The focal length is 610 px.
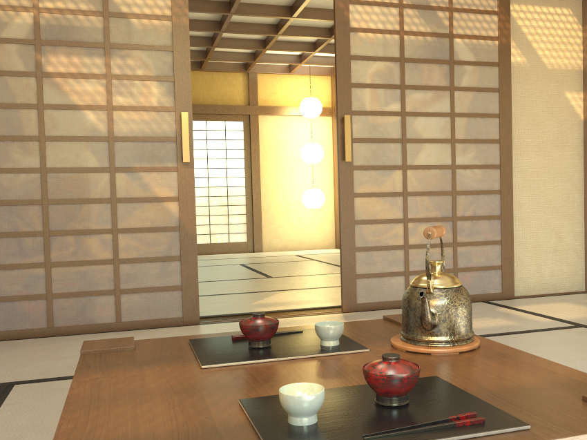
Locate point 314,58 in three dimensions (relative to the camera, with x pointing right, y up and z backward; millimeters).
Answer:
(326, 2486, -9479)

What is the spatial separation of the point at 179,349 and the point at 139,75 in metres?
2.51

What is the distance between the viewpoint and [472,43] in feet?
14.0

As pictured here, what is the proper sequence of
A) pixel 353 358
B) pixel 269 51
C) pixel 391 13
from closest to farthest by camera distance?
1. pixel 353 358
2. pixel 391 13
3. pixel 269 51

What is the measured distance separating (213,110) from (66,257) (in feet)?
21.2

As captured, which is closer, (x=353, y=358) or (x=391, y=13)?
(x=353, y=358)

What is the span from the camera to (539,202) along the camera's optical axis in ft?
14.9

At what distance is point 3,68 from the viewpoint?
3497mm

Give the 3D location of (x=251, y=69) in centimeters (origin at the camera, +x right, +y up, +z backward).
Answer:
(-68, 241, -989)

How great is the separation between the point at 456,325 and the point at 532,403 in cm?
40

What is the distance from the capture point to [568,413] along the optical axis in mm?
983

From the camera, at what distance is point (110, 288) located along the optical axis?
144 inches

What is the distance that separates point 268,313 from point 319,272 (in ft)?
8.05

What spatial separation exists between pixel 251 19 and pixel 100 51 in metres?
4.31

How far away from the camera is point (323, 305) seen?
4.30 meters

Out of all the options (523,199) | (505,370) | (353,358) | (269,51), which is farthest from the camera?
(269,51)

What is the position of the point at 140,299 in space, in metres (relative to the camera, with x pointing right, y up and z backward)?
(-0.92, -0.48, -3.70)

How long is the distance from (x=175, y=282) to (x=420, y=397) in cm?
284

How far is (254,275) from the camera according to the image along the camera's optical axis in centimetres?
647

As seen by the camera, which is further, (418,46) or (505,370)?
(418,46)

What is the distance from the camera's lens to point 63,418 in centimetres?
106

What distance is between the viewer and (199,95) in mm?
9753

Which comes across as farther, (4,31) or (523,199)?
(523,199)
